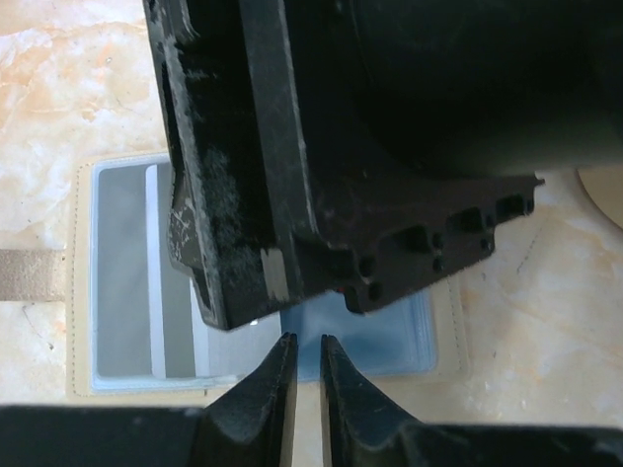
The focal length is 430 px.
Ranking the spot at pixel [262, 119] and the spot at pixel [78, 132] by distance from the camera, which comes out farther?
That's the spot at pixel [78, 132].

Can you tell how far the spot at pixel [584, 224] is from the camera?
It's 17.1 centimeters away.

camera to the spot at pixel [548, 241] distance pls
It's 17.1 centimeters away.

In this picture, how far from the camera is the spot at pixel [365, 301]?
Maybe 8.1 centimeters.

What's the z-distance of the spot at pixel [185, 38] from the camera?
Maybe 7.0 centimeters.

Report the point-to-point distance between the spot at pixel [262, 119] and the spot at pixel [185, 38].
Around 2.1 centimeters, point to point.

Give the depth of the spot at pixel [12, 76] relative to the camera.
Depth: 18.9 centimeters.

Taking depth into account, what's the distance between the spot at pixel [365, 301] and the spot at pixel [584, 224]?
That's roughly 13.4 centimeters.

